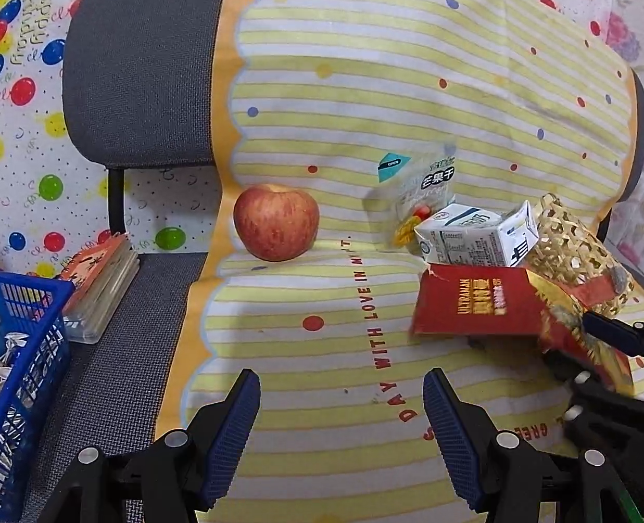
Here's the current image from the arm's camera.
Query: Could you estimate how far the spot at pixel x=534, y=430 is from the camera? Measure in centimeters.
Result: The spot at pixel x=534, y=430 sits about 14.5 centimeters away.
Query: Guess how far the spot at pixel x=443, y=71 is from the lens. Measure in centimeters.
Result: The camera is 25.2 centimeters from the spot at pixel x=443, y=71.
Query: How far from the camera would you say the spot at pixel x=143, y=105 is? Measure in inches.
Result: It's roughly 9.8 inches from the lens.
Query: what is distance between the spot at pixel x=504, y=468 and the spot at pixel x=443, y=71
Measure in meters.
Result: Close to 0.312 meters.
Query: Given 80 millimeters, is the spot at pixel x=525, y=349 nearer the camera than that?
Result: no
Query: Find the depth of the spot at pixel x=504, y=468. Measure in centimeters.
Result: Depth: 5.7 centimeters.
